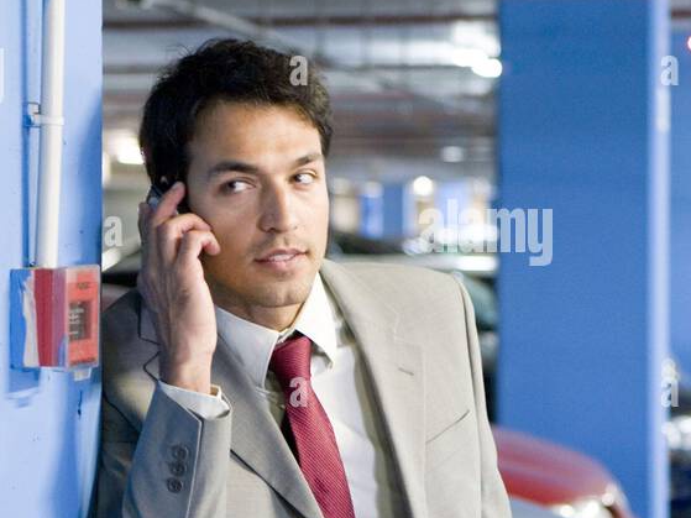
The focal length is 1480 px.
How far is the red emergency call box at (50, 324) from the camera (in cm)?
177.9
